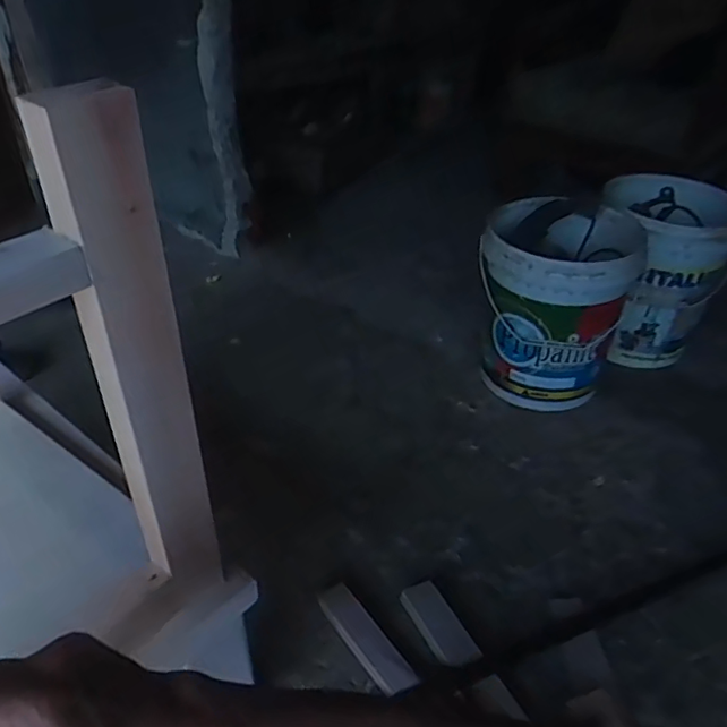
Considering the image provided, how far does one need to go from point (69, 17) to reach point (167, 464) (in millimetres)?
1744

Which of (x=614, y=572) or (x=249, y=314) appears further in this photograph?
(x=249, y=314)

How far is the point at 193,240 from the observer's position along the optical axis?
1998mm

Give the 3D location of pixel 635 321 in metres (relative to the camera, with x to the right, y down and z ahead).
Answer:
(0.628, -0.098, 1.458)

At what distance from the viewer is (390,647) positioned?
931mm

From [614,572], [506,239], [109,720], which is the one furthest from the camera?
[506,239]

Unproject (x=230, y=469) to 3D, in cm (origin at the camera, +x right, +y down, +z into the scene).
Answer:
(-22.7, 18.1, 108.0)

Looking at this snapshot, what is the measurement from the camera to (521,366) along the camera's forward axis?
1.34 metres

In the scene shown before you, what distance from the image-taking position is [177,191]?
1.91 m

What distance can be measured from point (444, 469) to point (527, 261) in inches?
17.19

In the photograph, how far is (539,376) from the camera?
4.385 feet

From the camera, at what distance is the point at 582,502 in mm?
1218

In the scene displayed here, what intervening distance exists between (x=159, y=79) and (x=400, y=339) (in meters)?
0.96

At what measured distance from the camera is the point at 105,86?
35.3 centimetres

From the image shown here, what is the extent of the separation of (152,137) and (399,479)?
4.190 feet

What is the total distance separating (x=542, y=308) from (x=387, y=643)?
2.268 ft

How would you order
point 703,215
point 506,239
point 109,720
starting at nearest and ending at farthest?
point 109,720 < point 506,239 < point 703,215

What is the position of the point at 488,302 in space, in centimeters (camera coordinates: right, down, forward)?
(26.0, -12.6, 131.3)

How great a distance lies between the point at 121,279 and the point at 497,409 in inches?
43.26

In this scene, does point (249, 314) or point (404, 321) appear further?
point (249, 314)

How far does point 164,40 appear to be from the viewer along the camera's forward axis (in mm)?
1603

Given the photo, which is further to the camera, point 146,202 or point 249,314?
point 249,314

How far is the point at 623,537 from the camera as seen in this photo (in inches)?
45.21
